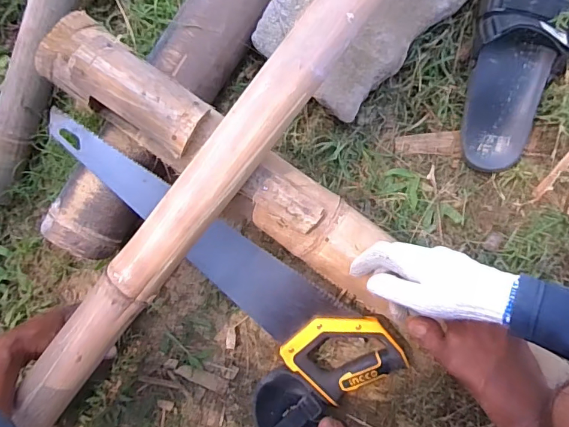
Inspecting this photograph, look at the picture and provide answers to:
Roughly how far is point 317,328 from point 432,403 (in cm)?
20.7

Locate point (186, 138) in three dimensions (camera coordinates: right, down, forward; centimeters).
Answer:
(-10.9, -8.3, 50.0)

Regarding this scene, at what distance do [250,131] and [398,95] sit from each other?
27.3 cm

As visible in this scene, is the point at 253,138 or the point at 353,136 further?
the point at 353,136

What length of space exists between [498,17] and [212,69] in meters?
0.365

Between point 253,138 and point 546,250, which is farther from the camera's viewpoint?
point 546,250

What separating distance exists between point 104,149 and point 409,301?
42.3 cm

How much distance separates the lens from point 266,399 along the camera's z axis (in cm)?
66.9

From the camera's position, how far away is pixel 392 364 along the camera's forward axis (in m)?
0.649

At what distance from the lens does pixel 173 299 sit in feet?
2.275

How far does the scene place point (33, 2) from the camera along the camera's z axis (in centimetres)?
61.6

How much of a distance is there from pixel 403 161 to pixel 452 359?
0.911 ft

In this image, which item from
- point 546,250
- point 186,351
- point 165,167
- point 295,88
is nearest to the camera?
point 295,88

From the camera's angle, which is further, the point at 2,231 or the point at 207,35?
the point at 2,231

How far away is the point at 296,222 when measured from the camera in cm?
51.9

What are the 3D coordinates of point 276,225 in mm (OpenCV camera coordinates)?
(-10, 15, 533)

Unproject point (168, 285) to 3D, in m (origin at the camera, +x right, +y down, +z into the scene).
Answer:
(-0.178, 0.110, 0.686)

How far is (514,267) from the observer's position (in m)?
0.640

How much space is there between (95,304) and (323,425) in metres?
0.365

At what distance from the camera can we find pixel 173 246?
0.482 meters

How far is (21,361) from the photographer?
52.7 centimetres

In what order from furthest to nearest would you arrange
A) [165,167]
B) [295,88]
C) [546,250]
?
1. [546,250]
2. [165,167]
3. [295,88]

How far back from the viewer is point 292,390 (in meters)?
0.667
